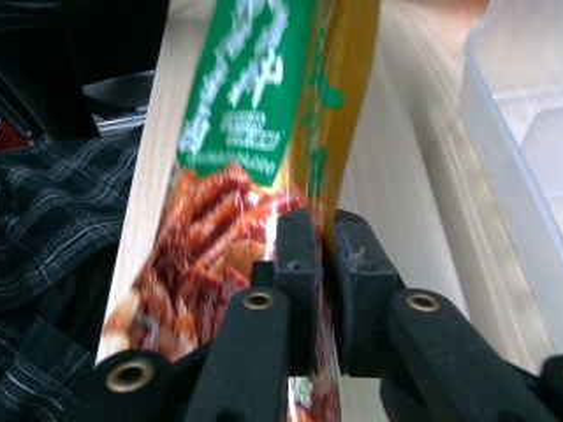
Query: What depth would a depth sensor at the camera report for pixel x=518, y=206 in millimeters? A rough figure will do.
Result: 172 mm
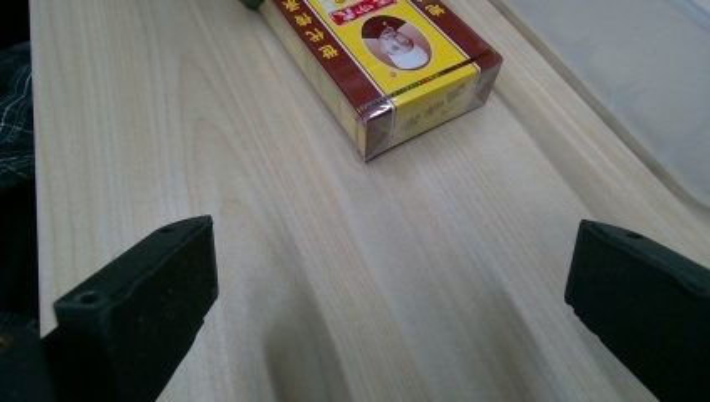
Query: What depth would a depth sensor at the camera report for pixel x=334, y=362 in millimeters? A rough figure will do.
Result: 113 mm
